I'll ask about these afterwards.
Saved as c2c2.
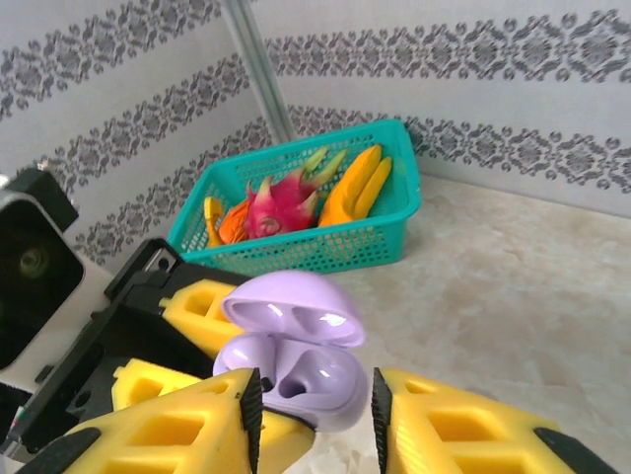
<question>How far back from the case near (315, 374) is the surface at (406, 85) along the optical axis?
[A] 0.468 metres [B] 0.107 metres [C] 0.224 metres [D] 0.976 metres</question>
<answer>A</answer>
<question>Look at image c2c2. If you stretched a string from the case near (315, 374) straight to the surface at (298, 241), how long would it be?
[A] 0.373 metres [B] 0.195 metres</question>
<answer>A</answer>
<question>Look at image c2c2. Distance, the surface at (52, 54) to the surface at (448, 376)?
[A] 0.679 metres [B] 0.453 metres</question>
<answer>A</answer>
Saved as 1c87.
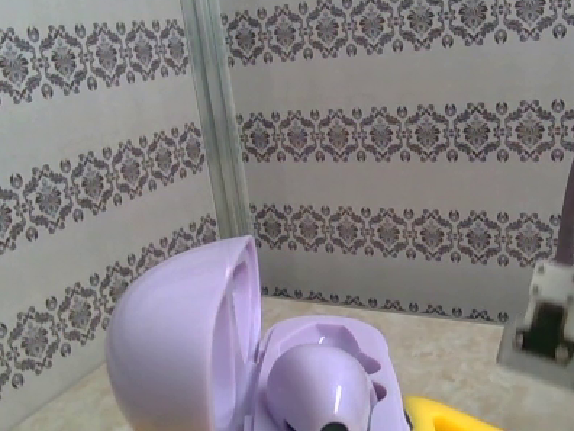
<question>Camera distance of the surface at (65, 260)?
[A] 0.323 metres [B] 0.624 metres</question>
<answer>B</answer>
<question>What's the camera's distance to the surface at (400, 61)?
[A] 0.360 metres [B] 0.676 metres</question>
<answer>B</answer>
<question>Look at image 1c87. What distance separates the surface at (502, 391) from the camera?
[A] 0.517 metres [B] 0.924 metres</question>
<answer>A</answer>
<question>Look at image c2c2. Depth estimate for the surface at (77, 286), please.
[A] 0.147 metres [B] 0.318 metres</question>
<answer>A</answer>
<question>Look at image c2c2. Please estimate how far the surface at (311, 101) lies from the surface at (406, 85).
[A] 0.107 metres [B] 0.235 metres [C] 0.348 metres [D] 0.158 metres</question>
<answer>B</answer>
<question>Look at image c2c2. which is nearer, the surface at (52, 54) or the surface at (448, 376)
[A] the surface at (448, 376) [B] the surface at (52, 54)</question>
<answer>A</answer>
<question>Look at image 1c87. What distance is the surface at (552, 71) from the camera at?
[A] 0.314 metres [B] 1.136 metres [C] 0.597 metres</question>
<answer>C</answer>
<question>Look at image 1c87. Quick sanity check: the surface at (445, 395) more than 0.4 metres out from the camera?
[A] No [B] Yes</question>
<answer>B</answer>
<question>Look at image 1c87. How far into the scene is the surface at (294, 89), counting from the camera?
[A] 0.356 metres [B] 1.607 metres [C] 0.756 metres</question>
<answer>C</answer>
